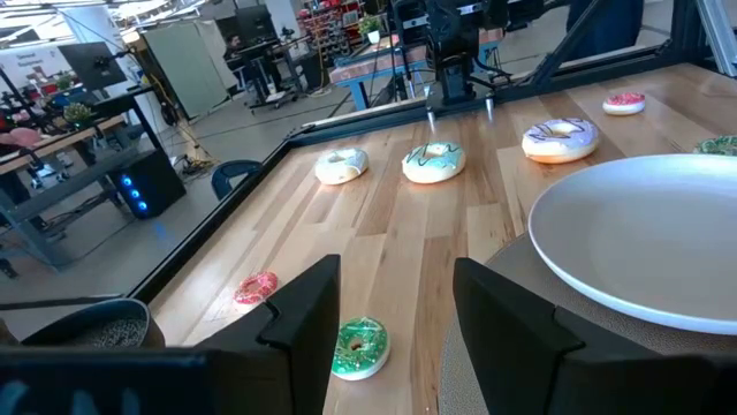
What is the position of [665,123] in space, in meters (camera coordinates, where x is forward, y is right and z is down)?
(0.448, 0.357, -0.105)

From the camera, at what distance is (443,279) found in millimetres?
326

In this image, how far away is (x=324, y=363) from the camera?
0.267ft

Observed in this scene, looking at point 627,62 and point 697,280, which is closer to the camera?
point 697,280

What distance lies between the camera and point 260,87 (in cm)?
462.7

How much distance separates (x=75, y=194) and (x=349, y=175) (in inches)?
161.68

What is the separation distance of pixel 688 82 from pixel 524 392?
664 millimetres

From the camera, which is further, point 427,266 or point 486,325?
point 427,266

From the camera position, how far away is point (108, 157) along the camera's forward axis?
11.322ft

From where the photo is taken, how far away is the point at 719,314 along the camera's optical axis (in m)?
0.221

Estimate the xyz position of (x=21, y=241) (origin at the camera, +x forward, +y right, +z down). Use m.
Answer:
(3.061, -2.899, 0.256)

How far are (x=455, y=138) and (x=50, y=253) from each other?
3.851 m

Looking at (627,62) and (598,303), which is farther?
(627,62)

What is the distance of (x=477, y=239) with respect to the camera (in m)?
0.362

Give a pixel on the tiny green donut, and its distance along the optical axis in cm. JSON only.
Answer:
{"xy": [359, 345], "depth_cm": 26.8}

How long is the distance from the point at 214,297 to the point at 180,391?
16.09 inches

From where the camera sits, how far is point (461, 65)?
671 mm

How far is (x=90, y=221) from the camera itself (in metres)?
3.676
